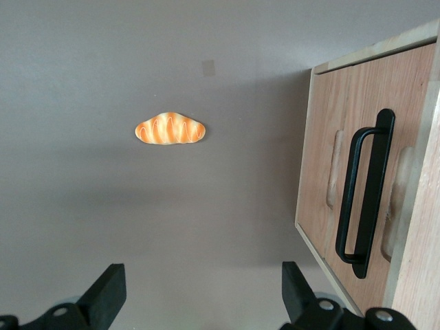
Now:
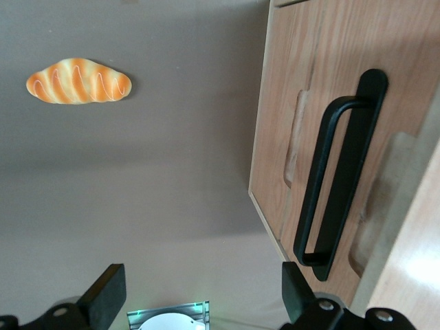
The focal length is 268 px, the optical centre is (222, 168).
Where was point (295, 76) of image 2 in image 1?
[333, 121]
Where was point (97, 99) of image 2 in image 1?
[181, 141]
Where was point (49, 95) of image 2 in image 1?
[149, 138]
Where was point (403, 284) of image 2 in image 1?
[426, 264]
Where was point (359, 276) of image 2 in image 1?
[389, 261]
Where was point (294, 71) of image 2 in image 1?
[332, 118]
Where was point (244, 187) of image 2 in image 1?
[291, 219]
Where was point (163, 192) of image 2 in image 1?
[222, 219]
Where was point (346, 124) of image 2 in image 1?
[371, 147]
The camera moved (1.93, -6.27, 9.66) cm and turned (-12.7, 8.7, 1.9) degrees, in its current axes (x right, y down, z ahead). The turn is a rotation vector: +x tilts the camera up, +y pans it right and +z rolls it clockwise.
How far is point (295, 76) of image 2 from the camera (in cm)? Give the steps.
Match in image 1: (333, 121)
Lens distortion: small
Corrected for the turn = (333, 121) rotated by (12.7, -8.7, -1.9) degrees = (291, 57)
Disparity in y = 57 - 76 = -19 px
Pixels from centre = 57 - 168 = -111 px
Depth = (focal length * move down - pixels from centre * move ahead) / disparity = (268 * (-6.27) - (-111) * 9.66) / (-19) = (-1680.36 - (-1072.26)) / (-19) = -608.1 / (-19) = 32.0 cm
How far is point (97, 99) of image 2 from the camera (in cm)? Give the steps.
Match in image 1: (181, 141)
Lens distortion: small
Corrected for the turn = (181, 141) rotated by (12.7, -8.7, -1.9) degrees = (133, 78)
Disparity in x = 133 - 97 = 36 px
Pixels from centre = 133 - 222 = -89 px
Depth = (focal length * move right - pixels from centre * move ahead) / disparity = (268 * 1.93 - (-89) * 9.66) / 36 = (517.24 - (-859.74)) / 36 = 1376.98 / 36 = 38.2 cm
